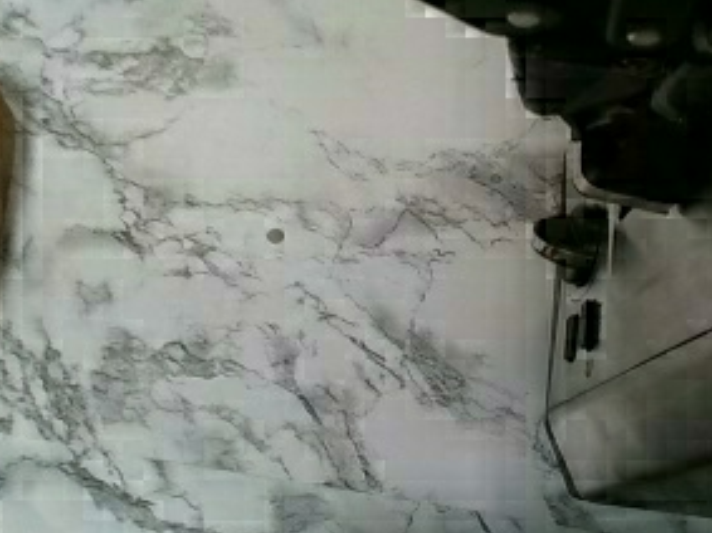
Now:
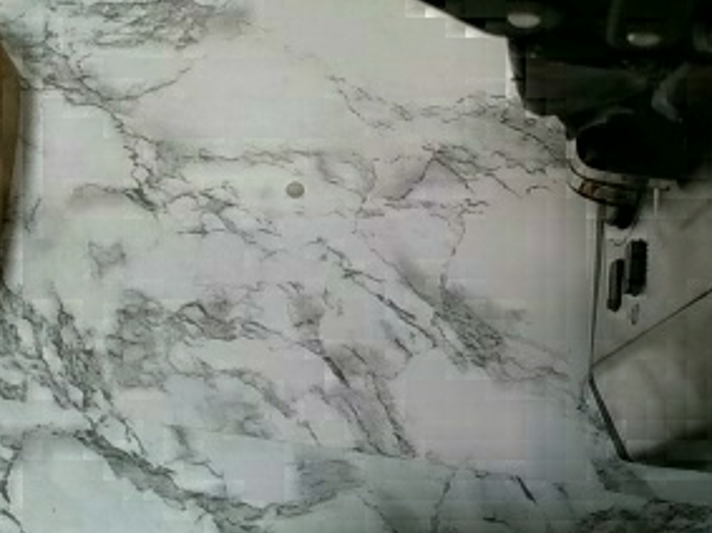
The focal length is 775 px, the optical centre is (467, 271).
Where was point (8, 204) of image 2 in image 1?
[1, 243]
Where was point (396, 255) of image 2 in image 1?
[368, 300]
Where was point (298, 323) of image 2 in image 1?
[274, 362]
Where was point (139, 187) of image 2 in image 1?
[127, 229]
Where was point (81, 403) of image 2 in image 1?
[65, 436]
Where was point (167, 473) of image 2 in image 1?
[146, 505]
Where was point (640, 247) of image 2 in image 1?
[594, 308]
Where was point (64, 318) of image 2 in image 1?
[51, 353]
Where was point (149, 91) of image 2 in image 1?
[139, 138]
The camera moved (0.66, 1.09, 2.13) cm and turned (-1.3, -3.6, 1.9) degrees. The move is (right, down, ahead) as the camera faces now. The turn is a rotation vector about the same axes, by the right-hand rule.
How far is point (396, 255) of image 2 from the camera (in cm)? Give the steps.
Same point in image 1: (368, 300)
Lens distortion: small
With the camera's turn undone = (368, 300) rotated by (1.3, 3.6, -1.9) degrees = (418, 285)
Disparity in y = 285 − 255 = 30 px
Pixels from centre = 285 − 271 = 14 px
Depth = (focal length × move down − pixels from centre × move ahead) ÷ disparity = (775 × 1.09 − 14 × 2.13) ÷ 30 = (844.75 − 29.82) ÷ 30 = 814.93 ÷ 30 = 27.2 cm
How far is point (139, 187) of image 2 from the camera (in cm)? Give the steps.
Same point in image 1: (127, 229)
Lens distortion: small
With the camera's turn undone = (127, 229) rotated by (1.3, 3.6, -1.9) degrees = (182, 223)
Disparity in x = 182 − 139 = 43 px
Pixels from centre = 182 − 467 = -285 px
Depth = (focal length × move right − pixels from centre × move ahead) ÷ disparity = (775 × 0.66 − (-285) × 2.13) ÷ 43 = (511.5 − (-607.05)) ÷ 43 = 1118.55 ÷ 43 = 26.0 cm
